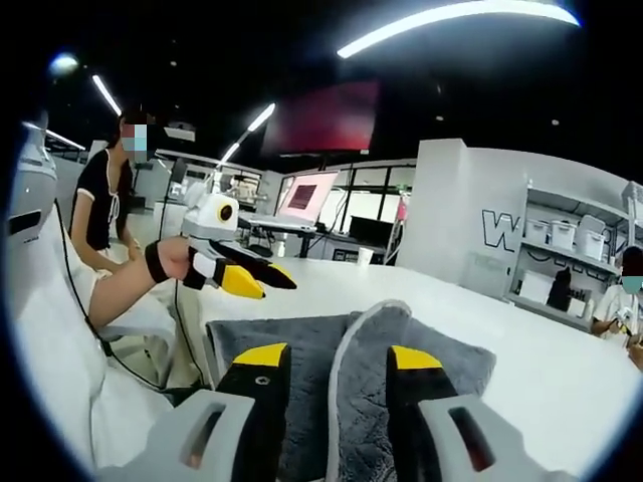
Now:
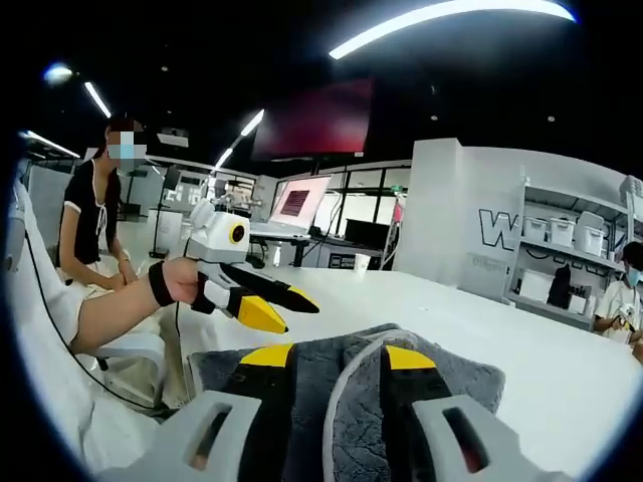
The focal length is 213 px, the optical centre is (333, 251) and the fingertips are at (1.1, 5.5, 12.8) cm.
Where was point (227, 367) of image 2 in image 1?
[238, 336]
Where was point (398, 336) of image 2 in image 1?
[392, 305]
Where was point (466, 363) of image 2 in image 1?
[458, 344]
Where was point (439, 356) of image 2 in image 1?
[433, 337]
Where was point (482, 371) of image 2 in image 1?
[473, 351]
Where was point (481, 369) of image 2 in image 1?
[473, 350]
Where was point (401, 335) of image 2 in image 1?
[394, 304]
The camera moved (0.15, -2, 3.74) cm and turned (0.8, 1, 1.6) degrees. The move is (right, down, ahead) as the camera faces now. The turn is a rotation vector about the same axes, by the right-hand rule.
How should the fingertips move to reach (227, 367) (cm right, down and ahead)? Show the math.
Match in image 1: (238, 336)
Lens distortion: too large to triangulate
Depth ≈ 17.4 cm
Right of the camera ≈ -10.8 cm
Down from the camera ≈ 11.9 cm
Offset = (right, down, depth) − fingertips = (-10.8, 11.9, 17.4) − (1.1, 5.5, 12.8) = (-11.9, 6.4, 4.6) cm
Between the fingers? no
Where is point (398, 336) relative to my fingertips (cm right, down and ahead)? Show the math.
Match in image 1: (392, 305)
Lens distortion: too large to triangulate
Depth ≈ 17.3 cm
Right of the camera ≈ 5.8 cm
Down from the camera ≈ 7.7 cm
Offset = (right, down, depth) − fingertips = (5.8, 7.7, 17.3) − (1.1, 5.5, 12.8) = (4.7, 2.2, 4.5) cm
Between the fingers? no
